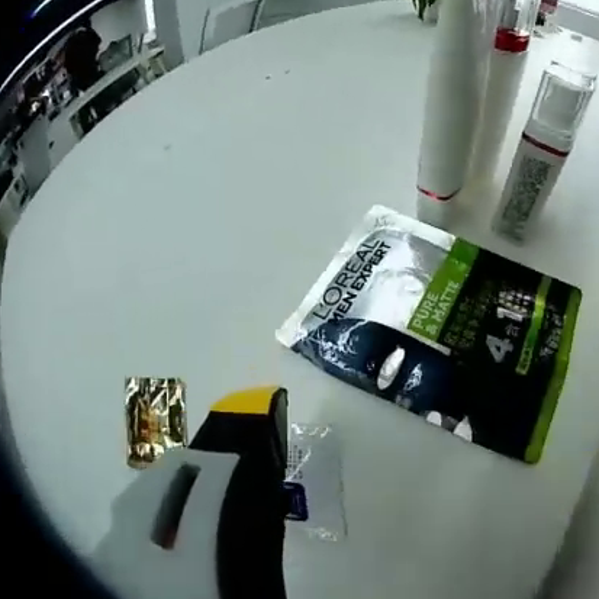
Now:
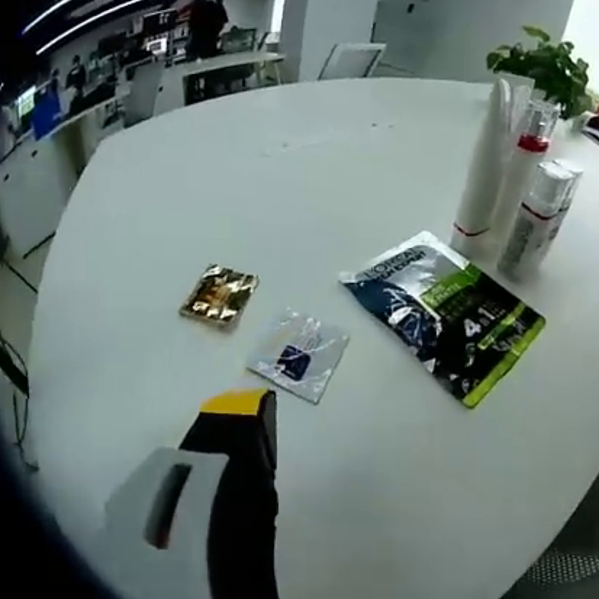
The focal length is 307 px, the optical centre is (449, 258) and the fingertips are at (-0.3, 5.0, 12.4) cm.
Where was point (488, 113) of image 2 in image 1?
[453, 3]
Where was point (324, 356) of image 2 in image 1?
[315, 473]
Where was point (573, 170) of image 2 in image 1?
[586, 73]
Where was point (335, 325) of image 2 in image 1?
[309, 418]
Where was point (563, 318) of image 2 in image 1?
[596, 277]
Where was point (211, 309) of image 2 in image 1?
[155, 449]
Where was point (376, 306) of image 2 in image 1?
[352, 365]
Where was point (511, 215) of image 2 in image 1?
[495, 150]
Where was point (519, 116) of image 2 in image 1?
out of view
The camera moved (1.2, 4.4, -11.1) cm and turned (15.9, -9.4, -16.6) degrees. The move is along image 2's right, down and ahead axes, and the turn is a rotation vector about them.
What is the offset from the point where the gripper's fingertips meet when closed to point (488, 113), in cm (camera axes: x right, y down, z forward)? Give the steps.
In image 1: (453, 3)
Lens distortion: too large to triangulate
Depth by eye ~ 22.7 cm
Right of the camera ~ 3.1 cm
Down from the camera ~ -11.7 cm
Offset = (right, down, depth) - fingertips = (3.1, -11.7, 22.7) - (-0.3, 5.0, 12.4) = (3.4, -16.7, 10.3) cm
Between the fingers? no
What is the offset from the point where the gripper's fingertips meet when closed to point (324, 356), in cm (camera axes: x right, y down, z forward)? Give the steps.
In image 1: (315, 473)
Lens distortion: too large to triangulate
Depth by eye ~ 20.7 cm
Right of the camera ~ -9.3 cm
Down from the camera ~ 7.3 cm
Offset = (right, down, depth) - fingertips = (-9.3, 7.3, 20.7) - (-0.3, 5.0, 12.4) = (-9.0, 2.3, 8.3) cm
Between the fingers? no
